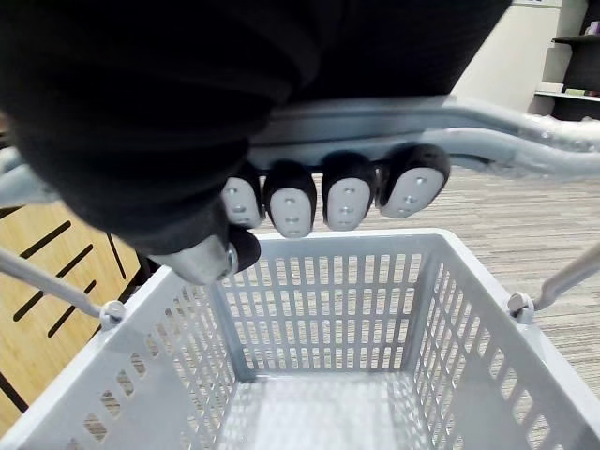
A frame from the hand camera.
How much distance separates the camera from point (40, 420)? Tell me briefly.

145 millimeters or so.

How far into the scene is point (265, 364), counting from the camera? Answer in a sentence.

I'd say 382 millimeters.

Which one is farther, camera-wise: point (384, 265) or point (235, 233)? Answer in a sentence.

I think point (384, 265).

